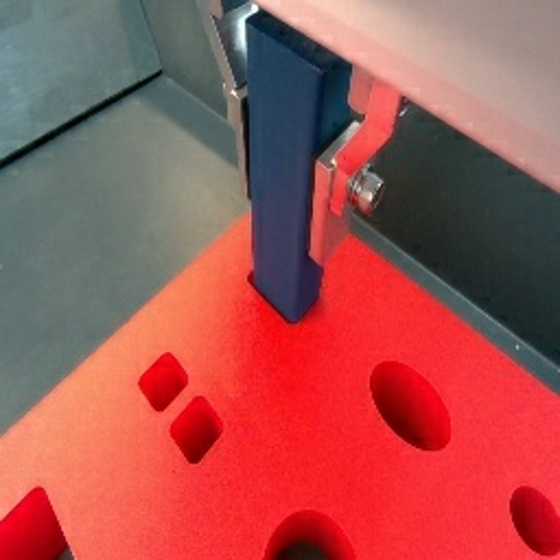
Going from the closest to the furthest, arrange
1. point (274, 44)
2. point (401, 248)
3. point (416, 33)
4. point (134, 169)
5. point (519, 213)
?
point (416, 33)
point (274, 44)
point (519, 213)
point (401, 248)
point (134, 169)

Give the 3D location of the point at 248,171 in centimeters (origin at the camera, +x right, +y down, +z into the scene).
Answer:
(-1.1, -3.5, 14.6)

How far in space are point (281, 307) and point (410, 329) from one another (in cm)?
6.4

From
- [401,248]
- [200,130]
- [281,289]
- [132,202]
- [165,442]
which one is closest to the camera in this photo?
[165,442]

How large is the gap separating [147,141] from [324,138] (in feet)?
0.89

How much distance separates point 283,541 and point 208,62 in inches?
12.64

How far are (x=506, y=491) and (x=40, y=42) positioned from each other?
1.482ft

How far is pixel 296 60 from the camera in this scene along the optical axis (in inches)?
3.98

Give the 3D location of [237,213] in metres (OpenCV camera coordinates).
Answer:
(-0.030, -0.041, 0.282)

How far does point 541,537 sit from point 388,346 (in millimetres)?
78

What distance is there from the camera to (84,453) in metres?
0.14

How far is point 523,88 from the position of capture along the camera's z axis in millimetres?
60

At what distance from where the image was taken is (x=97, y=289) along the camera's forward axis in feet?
0.80

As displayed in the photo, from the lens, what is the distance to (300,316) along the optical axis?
0.553 feet

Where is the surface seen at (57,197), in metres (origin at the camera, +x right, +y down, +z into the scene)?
(-0.188, -0.054, 0.295)

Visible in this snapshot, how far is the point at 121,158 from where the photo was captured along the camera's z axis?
0.32m

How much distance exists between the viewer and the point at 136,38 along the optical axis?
1.254 feet

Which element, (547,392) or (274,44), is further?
(547,392)

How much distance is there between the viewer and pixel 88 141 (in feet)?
1.10

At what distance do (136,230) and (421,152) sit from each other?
218mm

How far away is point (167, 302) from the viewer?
176 mm

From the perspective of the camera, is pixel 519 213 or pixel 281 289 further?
pixel 519 213

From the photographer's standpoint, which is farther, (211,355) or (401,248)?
(401,248)
